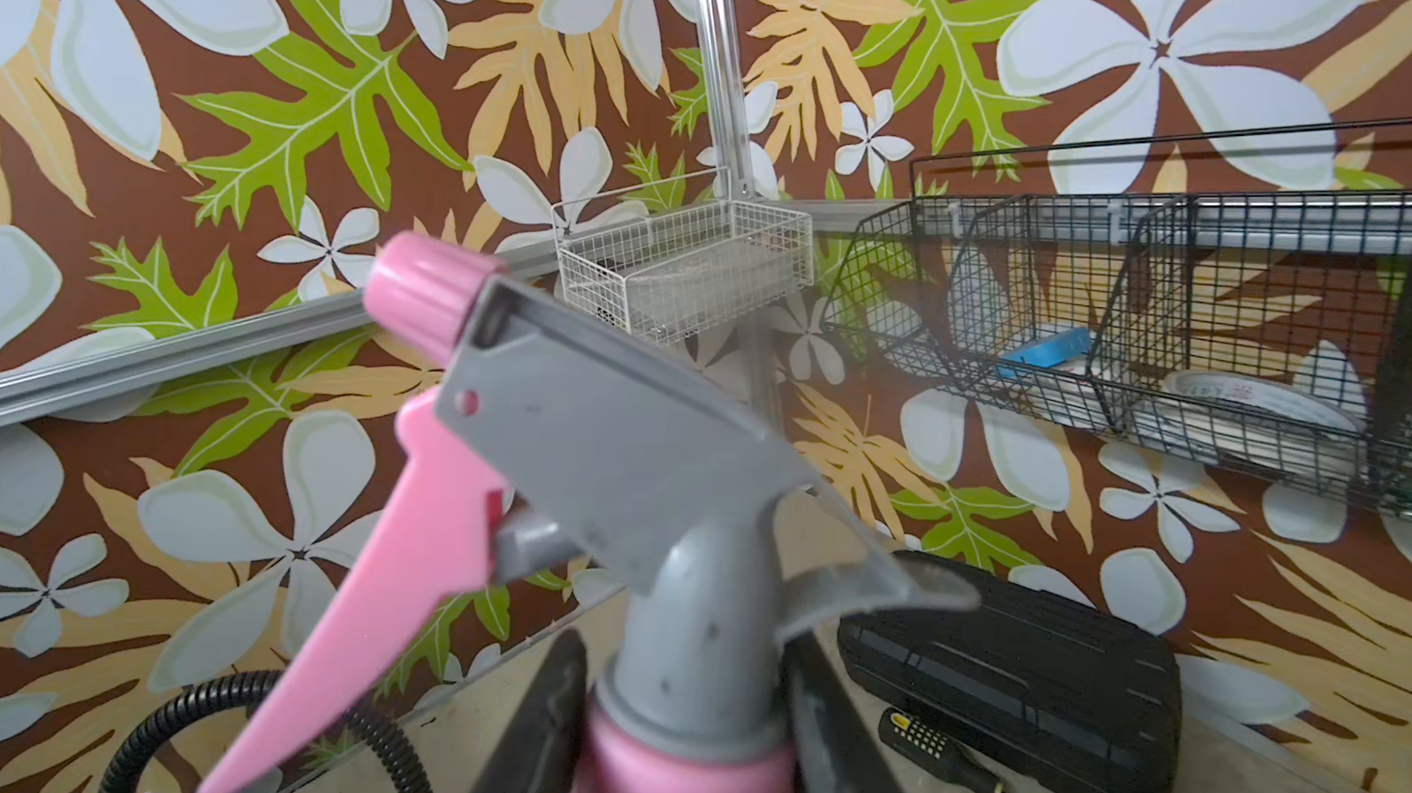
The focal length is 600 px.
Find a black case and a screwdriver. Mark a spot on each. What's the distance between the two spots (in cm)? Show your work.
Black case: at (1043, 680), depth ≈ 46.5 cm
Screwdriver: at (913, 738), depth ≈ 48.7 cm
Offset in the image plane ≈ 10.9 cm
Depth offset = 48.7 − 46.5 = 2.2 cm
Distance = √(offset in the image plane² + depth offset²) = √(10.9² + 2.2²) = 11.1 cm
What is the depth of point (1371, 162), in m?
0.352
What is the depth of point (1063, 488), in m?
0.575
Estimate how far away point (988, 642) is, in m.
0.504
